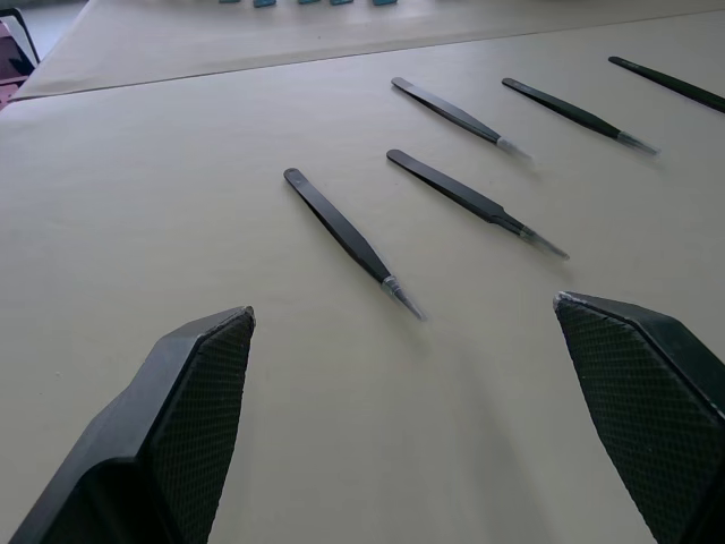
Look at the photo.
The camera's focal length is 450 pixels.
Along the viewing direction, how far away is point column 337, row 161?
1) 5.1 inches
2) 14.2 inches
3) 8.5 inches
3
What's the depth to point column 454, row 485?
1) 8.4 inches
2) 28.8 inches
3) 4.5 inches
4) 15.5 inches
3
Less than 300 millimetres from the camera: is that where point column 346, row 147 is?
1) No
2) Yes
2
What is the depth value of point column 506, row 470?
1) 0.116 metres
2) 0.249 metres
1
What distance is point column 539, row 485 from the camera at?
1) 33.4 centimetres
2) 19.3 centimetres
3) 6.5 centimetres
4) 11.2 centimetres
4
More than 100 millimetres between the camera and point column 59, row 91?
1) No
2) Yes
2
